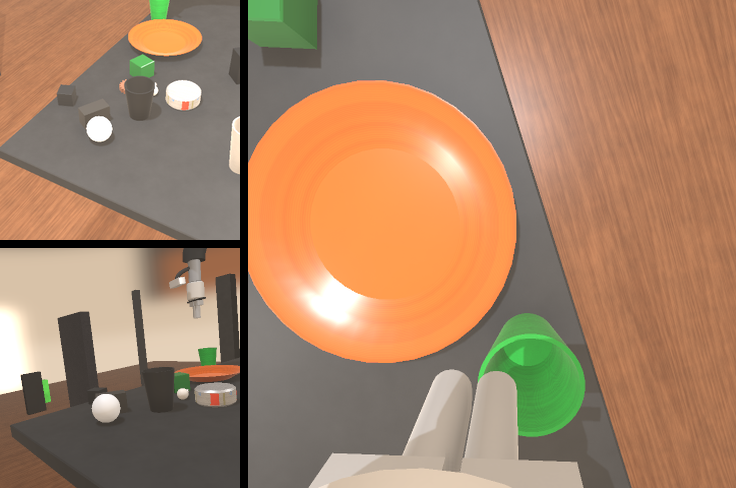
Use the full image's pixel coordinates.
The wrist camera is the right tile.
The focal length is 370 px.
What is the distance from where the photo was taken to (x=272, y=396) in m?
0.336

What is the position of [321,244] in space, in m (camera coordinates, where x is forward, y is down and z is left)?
(0.316, 0.001, 0.142)

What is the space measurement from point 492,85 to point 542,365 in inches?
9.07

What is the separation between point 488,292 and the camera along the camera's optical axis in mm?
292

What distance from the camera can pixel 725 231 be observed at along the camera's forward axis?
89.9 centimetres

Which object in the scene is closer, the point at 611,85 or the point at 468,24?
the point at 468,24

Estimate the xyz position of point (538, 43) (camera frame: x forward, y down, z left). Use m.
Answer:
(0.887, -0.475, -0.111)

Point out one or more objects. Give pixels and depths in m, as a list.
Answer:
- cube (272, 21): 0.261 m
- cup (538, 373): 0.300 m
- plate (376, 221): 0.311 m

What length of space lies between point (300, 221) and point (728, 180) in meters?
0.938

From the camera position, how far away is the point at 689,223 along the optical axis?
90.3 centimetres

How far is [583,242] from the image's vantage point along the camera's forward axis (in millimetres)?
924

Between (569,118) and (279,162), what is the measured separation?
0.737 metres

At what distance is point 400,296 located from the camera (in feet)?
1.036

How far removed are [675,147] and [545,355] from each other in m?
0.772

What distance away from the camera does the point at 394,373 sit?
0.327 meters

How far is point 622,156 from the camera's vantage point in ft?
2.948
